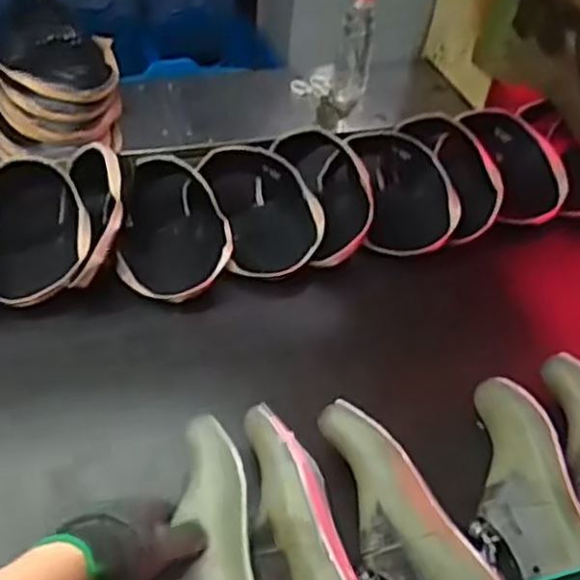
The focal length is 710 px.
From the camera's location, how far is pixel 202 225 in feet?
3.193

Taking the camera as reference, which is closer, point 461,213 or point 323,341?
point 323,341

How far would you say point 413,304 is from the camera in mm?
940

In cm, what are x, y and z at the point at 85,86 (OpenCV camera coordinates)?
(-29.4, -29.2, 102.8)

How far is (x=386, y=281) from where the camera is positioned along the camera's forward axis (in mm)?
936

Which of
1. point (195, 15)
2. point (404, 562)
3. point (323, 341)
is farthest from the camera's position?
point (195, 15)

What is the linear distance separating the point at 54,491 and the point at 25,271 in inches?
12.16

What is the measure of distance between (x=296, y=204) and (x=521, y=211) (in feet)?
1.248

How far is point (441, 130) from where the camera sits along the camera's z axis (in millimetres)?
1132

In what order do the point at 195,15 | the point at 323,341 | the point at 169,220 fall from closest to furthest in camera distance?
the point at 323,341, the point at 169,220, the point at 195,15

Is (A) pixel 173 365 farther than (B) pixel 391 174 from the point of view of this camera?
No

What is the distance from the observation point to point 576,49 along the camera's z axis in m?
0.987

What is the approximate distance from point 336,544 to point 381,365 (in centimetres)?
28.0

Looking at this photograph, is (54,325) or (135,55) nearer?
(54,325)

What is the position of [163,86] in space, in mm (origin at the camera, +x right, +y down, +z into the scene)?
(-218, -349, 1232)

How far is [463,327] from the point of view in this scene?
0.987m

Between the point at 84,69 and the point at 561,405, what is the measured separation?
0.791 meters

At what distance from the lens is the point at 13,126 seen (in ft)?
3.386

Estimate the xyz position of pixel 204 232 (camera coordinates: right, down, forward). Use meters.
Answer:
(-0.116, -0.078, 0.964)

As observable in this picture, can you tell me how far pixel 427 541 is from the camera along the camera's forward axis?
2.132ft

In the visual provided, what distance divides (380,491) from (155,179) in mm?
573

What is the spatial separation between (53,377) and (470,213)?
0.614 m

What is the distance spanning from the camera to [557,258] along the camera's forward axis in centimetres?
117.4
